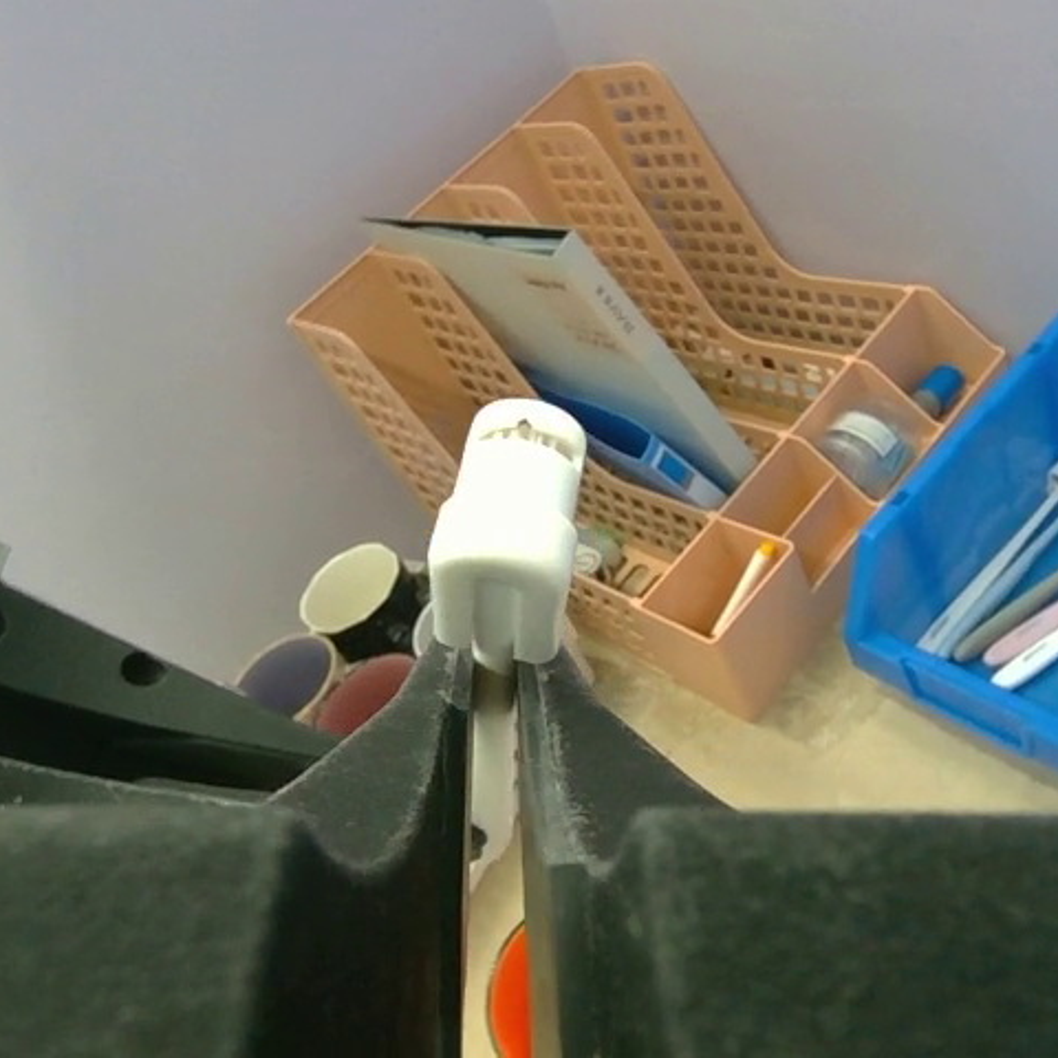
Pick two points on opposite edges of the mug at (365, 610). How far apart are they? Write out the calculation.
Physical size ≈ 7.3 cm
Edge pixels: (333, 643), (406, 570)
Size in pixels = sqrt((406 - 333)^2 + (643 - 570)^2) = 103 px
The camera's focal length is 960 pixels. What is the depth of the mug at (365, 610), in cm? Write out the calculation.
Depth = focal length * physical size / size in pixels = 960 * 7.3 / 103 = 68.0 cm
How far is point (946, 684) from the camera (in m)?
0.511
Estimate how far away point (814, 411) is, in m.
0.653
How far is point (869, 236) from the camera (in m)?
0.695
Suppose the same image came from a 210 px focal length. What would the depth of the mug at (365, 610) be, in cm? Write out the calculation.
Depth = focal length * physical size / size in pixels = 210 * 7.3 / 103 = 14.9 cm
